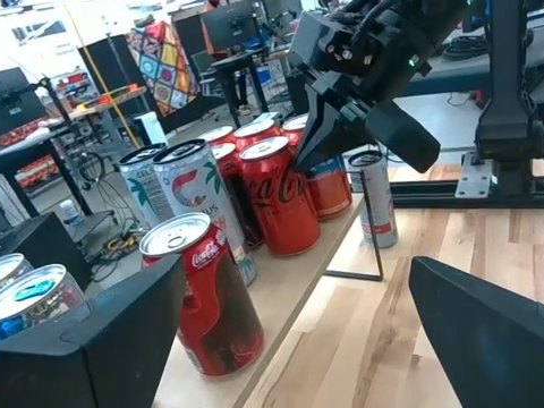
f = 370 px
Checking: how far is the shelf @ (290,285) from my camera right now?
Roughly 37.3 cm.
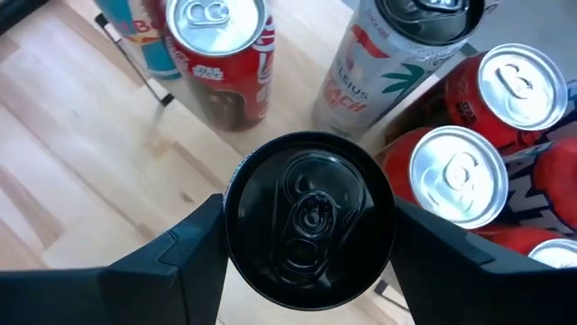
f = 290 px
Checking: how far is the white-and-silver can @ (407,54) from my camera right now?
Roughly 13.8 cm.
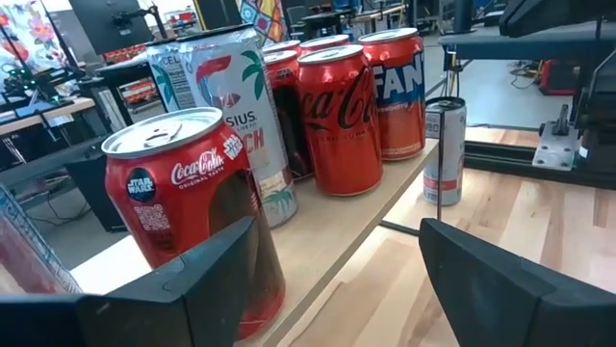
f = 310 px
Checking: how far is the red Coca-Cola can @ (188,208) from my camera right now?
Roughly 13.0 cm.
